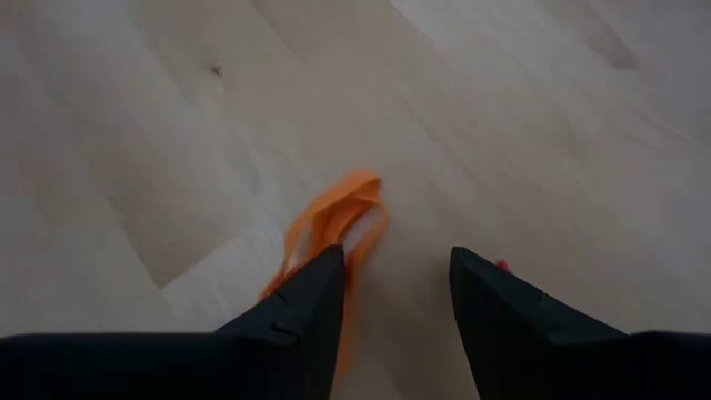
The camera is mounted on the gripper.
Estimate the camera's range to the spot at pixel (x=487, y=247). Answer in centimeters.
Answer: 11.7 centimeters.
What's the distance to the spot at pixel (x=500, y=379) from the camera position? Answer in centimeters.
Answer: 7.4 centimeters.
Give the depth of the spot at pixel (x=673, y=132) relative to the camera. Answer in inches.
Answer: 4.9 inches.
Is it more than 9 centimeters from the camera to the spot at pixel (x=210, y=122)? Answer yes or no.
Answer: Yes.
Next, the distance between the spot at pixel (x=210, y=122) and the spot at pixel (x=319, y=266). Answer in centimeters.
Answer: 7.8 centimeters.
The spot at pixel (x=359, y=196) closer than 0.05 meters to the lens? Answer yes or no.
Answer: No.
